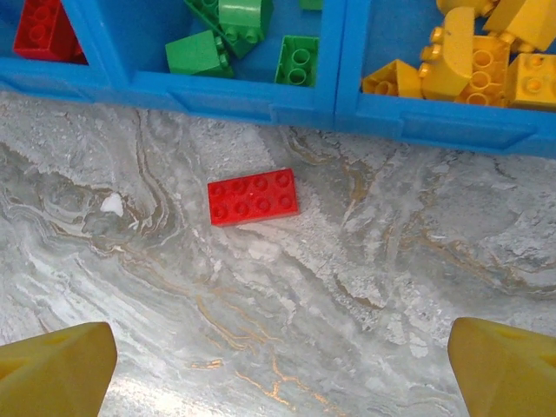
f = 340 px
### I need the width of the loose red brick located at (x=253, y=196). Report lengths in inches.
1.3 in

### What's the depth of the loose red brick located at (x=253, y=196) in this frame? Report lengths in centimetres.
24.4 cm

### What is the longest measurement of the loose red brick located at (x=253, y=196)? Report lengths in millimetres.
64 mm

